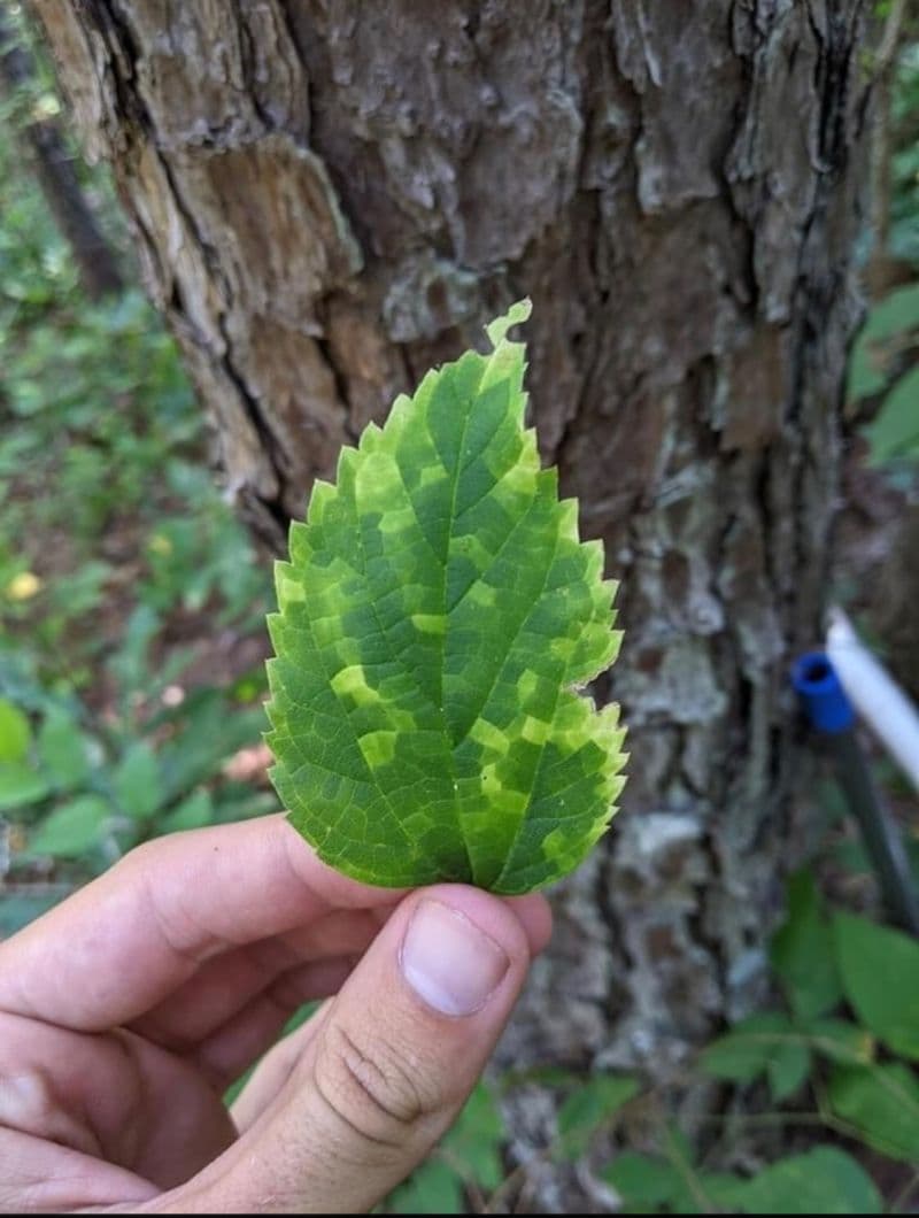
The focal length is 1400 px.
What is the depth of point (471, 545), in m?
0.189
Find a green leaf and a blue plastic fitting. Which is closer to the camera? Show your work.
Green leaf: pixel (443, 649), depth ≈ 19.5 cm
Blue plastic fitting: pixel (821, 693), depth ≈ 34.5 cm
Depths: 19.5 < 34.5
Closer: green leaf
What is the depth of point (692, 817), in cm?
34.4
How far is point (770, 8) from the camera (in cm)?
22.7
